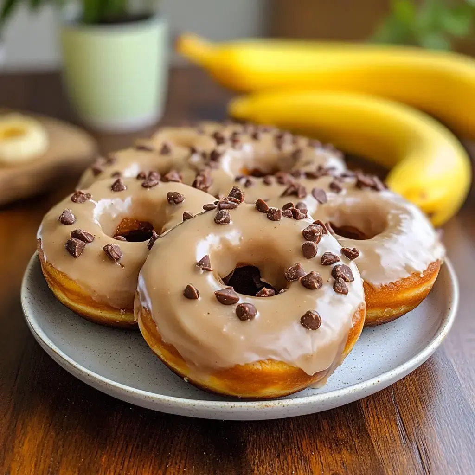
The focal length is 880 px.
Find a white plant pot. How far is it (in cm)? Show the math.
Pixel: (117, 73)
Endpoints: (103, 25), (132, 131)
Size in the image = √((132 - 103)² + (131 - 25)²) = 110 px
Real size ≈ 8.0 cm
Distance = focal length · real size / size in the image = 880 · 8.0 / 110 = 64.0 cm
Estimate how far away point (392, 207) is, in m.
0.429
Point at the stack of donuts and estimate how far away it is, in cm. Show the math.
Pixel: (237, 253)
Endpoints: (37, 234), (436, 276)
Size in the image = √((436 - 37)² + (276 - 234)²) = 401 px
Real size ≈ 17.9 cm
Distance = focal length · real size / size in the image = 880 · 17.9 / 401 = 39.3 cm
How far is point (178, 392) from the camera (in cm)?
36.9
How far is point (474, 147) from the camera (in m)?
0.660
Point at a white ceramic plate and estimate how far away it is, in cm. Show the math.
Pixel: (177, 397)
Endpoints: (35, 337), (427, 357)
Size in the image = √((427 - 35)² + (357 - 337)²) = 393 px
Real size ≈ 17.2 cm
Distance = focal length · real size / size in the image = 880 · 17.2 / 393 = 38.5 cm
